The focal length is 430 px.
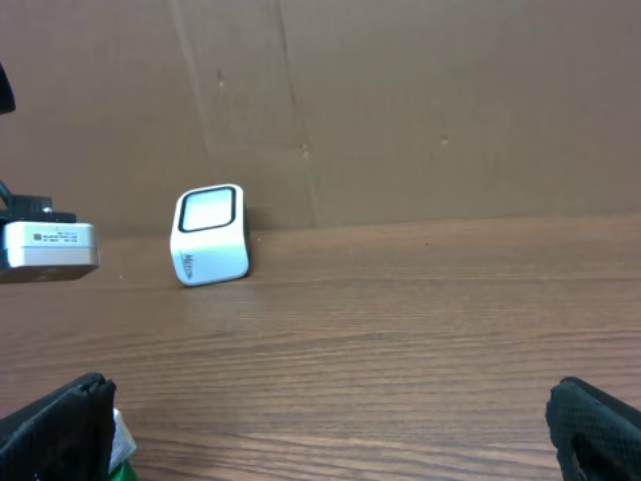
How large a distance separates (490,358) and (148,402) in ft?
0.95

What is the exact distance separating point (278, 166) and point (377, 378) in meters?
0.37

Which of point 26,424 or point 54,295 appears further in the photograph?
point 54,295

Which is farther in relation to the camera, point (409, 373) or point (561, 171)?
point (561, 171)

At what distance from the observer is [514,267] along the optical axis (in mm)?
474

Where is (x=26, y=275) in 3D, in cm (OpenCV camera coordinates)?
(-15.2, 1.8, 23.1)

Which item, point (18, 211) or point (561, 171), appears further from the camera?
point (561, 171)

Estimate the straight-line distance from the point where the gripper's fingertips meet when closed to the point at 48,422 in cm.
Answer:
5.5

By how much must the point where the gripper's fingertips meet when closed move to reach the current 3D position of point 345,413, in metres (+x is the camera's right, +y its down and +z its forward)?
(0.014, 0.096, 0.231)

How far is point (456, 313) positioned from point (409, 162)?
9.78 inches

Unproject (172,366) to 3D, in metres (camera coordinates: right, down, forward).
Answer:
(-0.137, 0.118, 0.411)

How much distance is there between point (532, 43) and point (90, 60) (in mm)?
594

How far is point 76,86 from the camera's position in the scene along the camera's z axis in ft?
2.15

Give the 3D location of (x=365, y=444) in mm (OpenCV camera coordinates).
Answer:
(31, 141, 298)

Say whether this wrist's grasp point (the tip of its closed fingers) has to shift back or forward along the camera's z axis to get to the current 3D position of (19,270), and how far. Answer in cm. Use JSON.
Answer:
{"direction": "forward", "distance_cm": 12.7}

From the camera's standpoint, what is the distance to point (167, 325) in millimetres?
475

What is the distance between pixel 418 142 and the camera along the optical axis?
1.880 feet

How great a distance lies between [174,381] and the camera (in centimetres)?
39.1

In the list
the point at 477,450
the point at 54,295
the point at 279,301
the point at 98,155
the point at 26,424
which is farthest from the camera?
the point at 98,155

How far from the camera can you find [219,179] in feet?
2.18

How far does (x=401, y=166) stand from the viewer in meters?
0.59

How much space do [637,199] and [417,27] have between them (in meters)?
0.36

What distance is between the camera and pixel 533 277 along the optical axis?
0.45 metres

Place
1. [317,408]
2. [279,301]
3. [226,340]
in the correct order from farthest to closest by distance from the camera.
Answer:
[279,301] > [226,340] > [317,408]

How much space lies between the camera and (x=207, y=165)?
660mm

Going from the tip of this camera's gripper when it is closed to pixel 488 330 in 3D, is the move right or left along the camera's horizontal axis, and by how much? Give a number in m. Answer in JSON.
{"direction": "right", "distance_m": 0.147}

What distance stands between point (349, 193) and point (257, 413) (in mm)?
363
